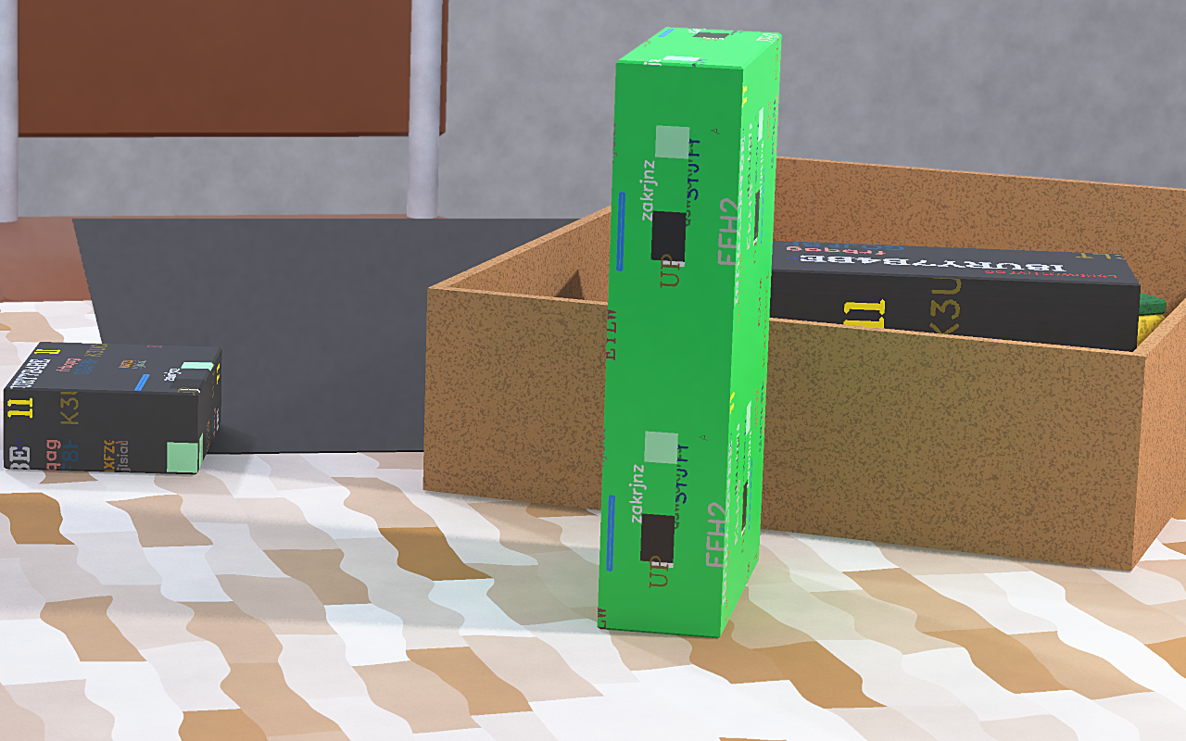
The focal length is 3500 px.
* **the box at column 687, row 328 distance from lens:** 1.08 m
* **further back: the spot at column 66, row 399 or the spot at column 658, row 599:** the spot at column 66, row 399
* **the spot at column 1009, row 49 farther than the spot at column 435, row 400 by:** 4.03 m
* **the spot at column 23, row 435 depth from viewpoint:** 1.28 m
